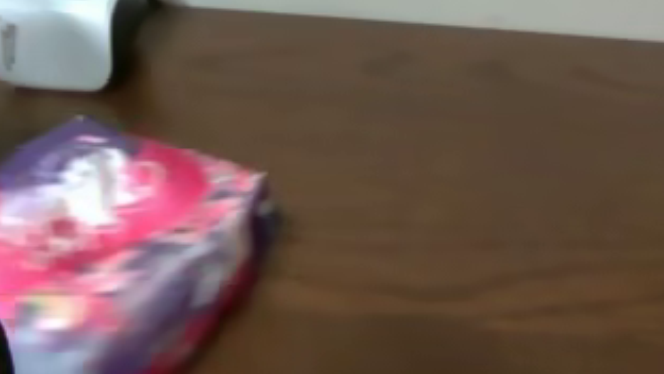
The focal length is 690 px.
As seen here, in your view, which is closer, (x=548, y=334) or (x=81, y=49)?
(x=548, y=334)

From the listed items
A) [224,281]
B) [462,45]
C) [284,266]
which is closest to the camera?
[224,281]

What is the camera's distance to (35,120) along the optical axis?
446 millimetres

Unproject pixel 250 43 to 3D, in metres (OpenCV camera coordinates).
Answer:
(-0.065, -0.116, 0.549)

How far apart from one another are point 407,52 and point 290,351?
1.016 ft

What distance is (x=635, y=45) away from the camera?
1.885 ft

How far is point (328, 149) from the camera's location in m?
0.43

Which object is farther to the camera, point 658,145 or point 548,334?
point 658,145

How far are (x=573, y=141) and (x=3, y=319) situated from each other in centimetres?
34.8

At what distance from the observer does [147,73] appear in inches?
19.78

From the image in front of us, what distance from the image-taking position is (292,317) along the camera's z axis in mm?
320

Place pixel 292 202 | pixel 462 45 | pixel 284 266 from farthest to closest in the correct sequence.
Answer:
pixel 462 45
pixel 292 202
pixel 284 266

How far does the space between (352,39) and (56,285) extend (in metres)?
0.36

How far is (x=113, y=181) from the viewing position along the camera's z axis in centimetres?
29.8

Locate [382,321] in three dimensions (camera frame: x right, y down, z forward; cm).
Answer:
(2.3, 6.0, 31.9)

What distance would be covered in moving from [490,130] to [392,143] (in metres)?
0.07

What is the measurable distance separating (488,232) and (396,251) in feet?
0.17

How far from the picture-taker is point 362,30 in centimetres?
57.7

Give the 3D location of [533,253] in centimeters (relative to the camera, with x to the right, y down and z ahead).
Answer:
(10.4, 3.4, 35.8)

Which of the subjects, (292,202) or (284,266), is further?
(292,202)

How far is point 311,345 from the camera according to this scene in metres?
0.31

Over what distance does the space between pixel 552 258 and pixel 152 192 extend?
202mm

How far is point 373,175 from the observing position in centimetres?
40.9
